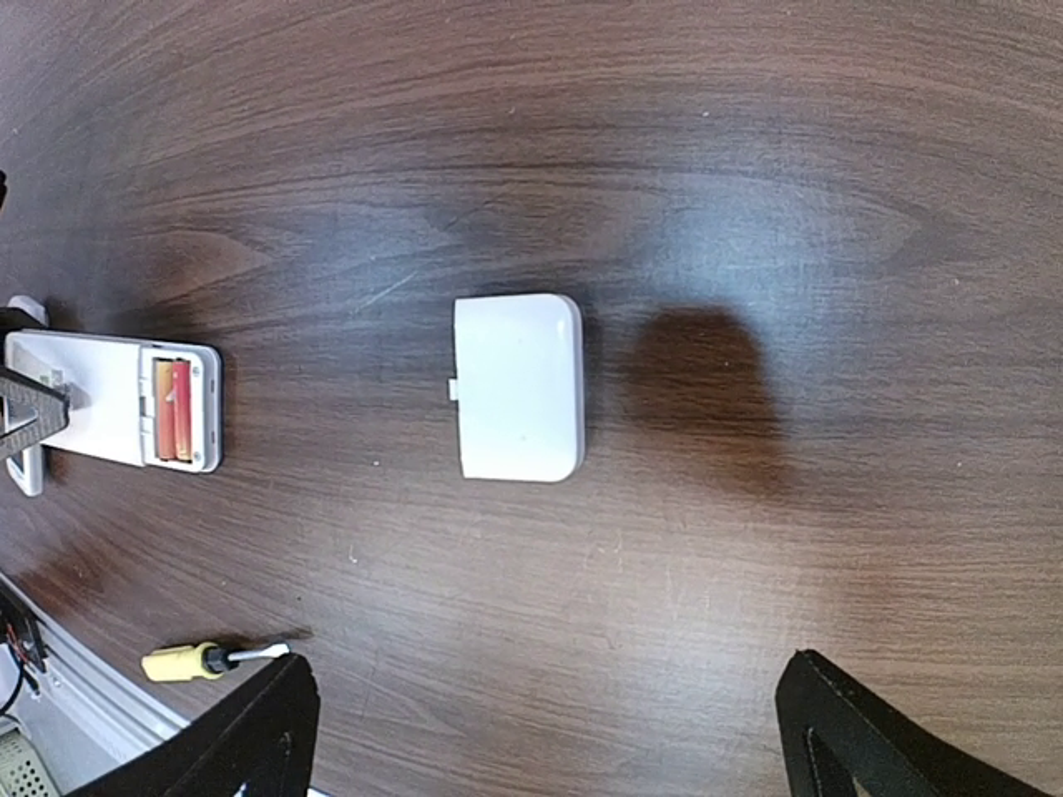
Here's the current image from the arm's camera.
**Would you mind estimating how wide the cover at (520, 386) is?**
Roughly 4.1 cm.

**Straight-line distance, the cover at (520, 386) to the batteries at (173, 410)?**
15.5 cm or so.

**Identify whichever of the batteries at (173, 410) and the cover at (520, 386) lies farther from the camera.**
The batteries is more distant.

